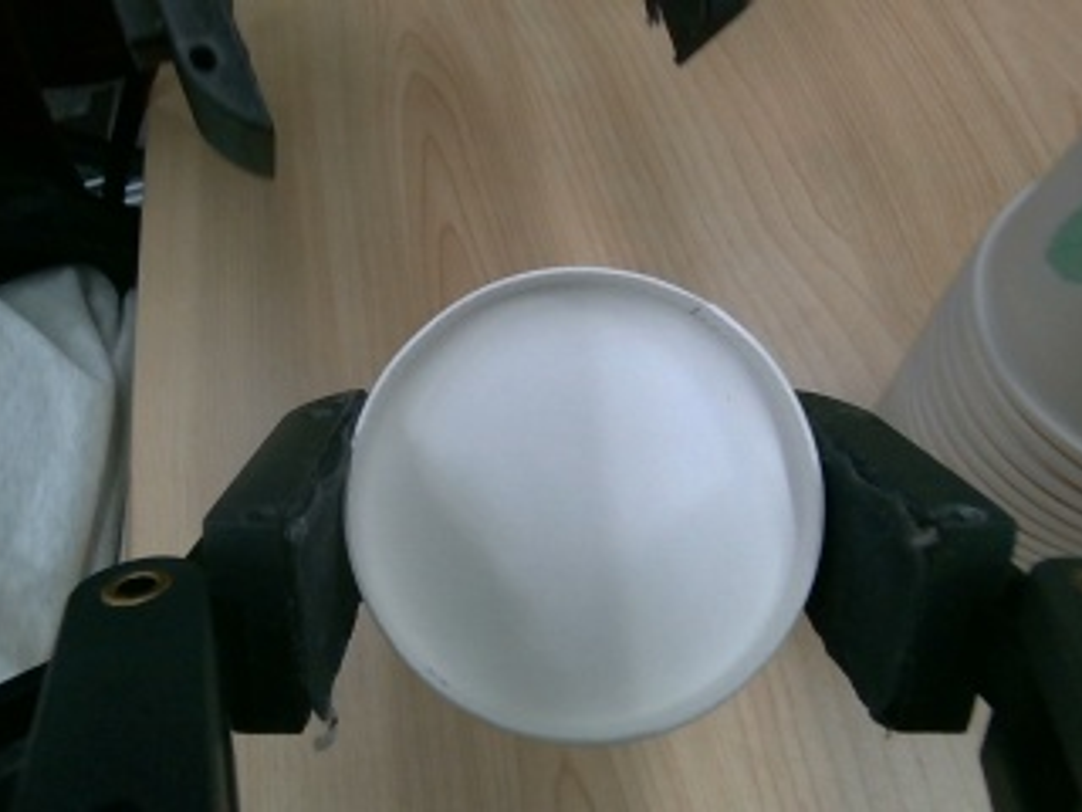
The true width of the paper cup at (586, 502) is 4.7 centimetres.
